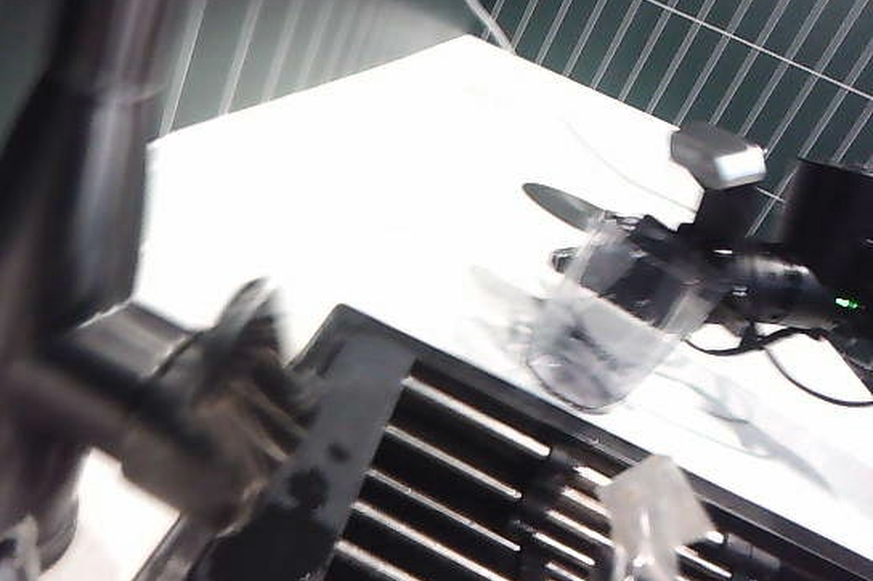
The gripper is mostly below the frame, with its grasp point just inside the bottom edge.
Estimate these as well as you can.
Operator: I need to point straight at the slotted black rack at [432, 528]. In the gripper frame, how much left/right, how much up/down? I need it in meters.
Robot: 0.039 m right / 0.229 m down
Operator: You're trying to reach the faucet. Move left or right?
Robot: left
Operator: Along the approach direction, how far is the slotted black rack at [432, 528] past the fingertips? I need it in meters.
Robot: 0.214 m
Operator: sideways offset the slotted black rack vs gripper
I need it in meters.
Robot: 0.039 m right
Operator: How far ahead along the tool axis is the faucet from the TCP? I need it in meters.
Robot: 0.072 m
